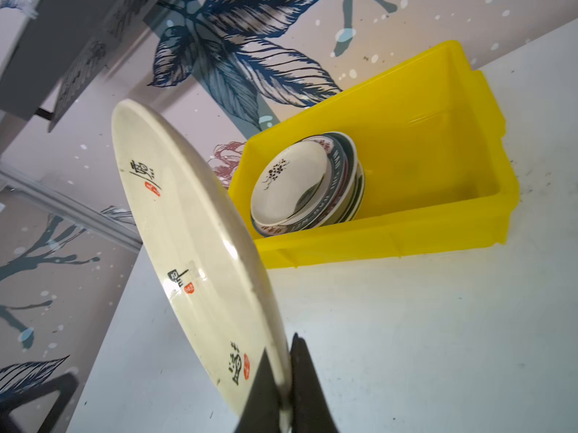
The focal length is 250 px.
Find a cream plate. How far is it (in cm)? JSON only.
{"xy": [210, 270], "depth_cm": 15.6}
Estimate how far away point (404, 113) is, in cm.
39.4
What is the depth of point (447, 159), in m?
0.339
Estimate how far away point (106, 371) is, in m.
0.549
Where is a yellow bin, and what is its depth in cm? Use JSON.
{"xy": [422, 120], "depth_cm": 39.4}
